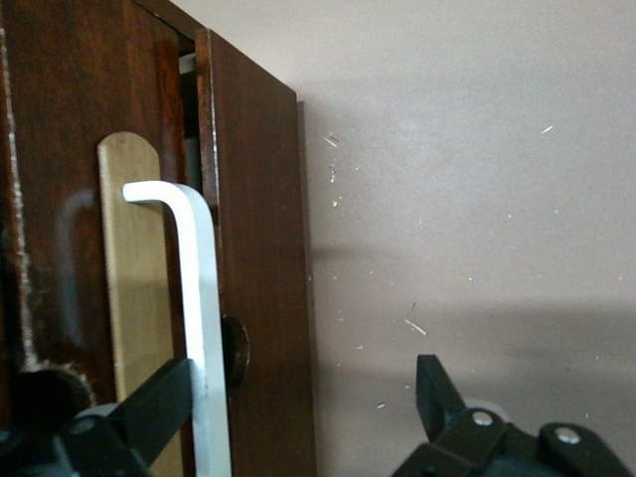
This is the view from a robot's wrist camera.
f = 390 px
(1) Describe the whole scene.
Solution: A dark brown wooden cabinet stands on the left, with a white bent handle in front of a pale wooden strip. A plain greyish wall with scattered pale marks fills the right side. Two black gripper fingers reach in from the bottom of the view.
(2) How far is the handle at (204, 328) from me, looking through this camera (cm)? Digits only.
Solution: 14.5
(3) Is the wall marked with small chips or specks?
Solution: Yes, the wall has small chips and specks scattered over it.
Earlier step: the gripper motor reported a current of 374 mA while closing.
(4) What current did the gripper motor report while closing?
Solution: The gripper motor reported 374 mA while closing.
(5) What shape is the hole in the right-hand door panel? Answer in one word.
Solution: Round
